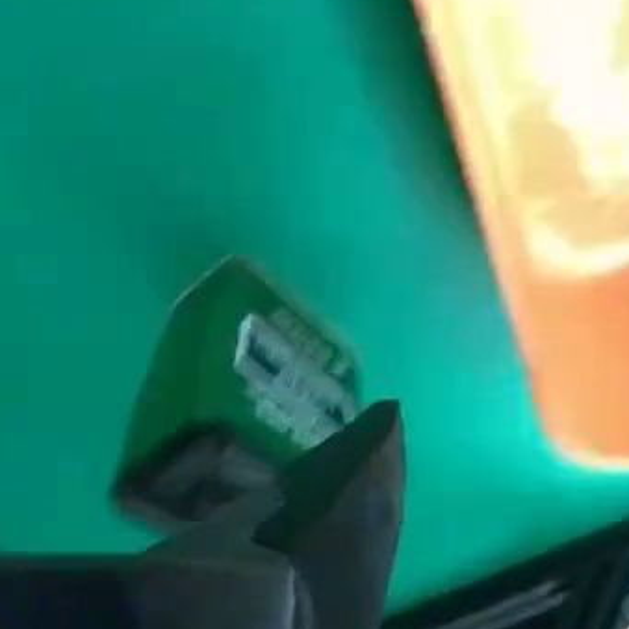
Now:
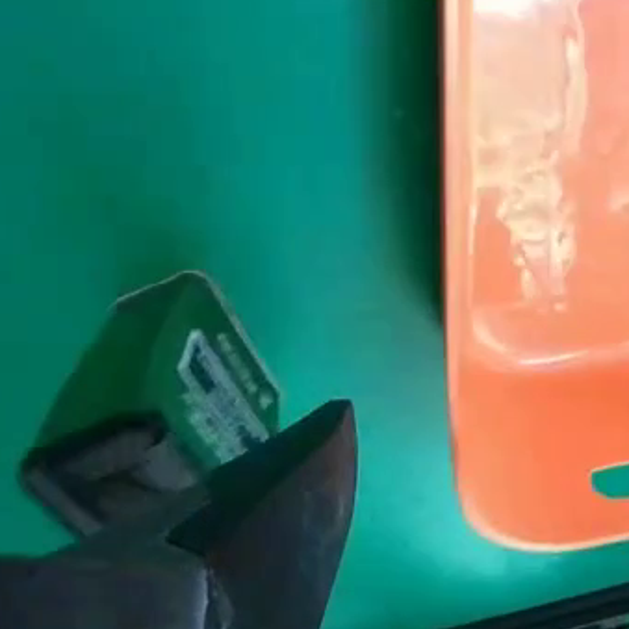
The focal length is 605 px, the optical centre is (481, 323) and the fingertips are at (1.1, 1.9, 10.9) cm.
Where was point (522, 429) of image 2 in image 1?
[609, 338]
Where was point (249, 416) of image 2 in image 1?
[326, 385]
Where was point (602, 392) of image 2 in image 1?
out of view
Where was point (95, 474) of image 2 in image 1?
[182, 485]
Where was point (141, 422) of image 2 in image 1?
[205, 432]
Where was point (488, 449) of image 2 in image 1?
[571, 370]
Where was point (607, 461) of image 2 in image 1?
out of view
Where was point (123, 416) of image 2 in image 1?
[189, 427]
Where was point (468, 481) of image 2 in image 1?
[553, 406]
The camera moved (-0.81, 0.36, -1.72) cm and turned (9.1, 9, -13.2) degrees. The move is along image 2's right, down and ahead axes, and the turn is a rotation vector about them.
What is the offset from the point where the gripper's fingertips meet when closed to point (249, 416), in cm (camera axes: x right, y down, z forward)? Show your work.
Match in image 1: (326, 385)
Lens distortion: small
Without the rotation = (326, 385) rotated by (-9.1, -9, 13.2) degrees = (192, 438)
Parallax in x = 192 - 249 = -57 px
Pixels from centre = 192 - 481 = -289 px
Depth = (focal length · move right - pixels from centre · move ahead) / parallax = (605 · (-0.81) - (-289) · (-1.72)) / (-57) = (-490.05 - 497.08) / (-57) = -987.13 / (-57) = 17.3 cm
Right of the camera = (x - centre x) · depth / focal length = (249 - 481) · 17.3 / 605 = -6.6 cm
Down from the camera = (y - centre y) · depth / focal length = (416 - 323) · 17.3 / 605 = 2.7 cm
From the fingertips = (right, down, depth) - fingertips = (-6.6, 2.7, 17.3) - (1.1, 1.9, 10.9) = (-7.7, 0.8, 6.4) cm
Between the fingers? no
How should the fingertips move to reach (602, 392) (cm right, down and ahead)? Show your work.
Match in image 1: out of view, so can't triangulate
Estimated depth ≈ 23.1 cm
Right of the camera = (x - centre x) · depth / focal length = (602 - 481) · 23.1 / 605 = 4.6 cm
Down from the camera = (y - centre y) · depth / focal length = (392 - 323) · 23.1 / 605 = 2.6 cm
From the fingertips = (right, down, depth) - fingertips = (4.6, 2.6, 23.1) - (1.1, 1.9, 10.9) = (3.5, 0.7, 12.2) cm
Between the fingers? no
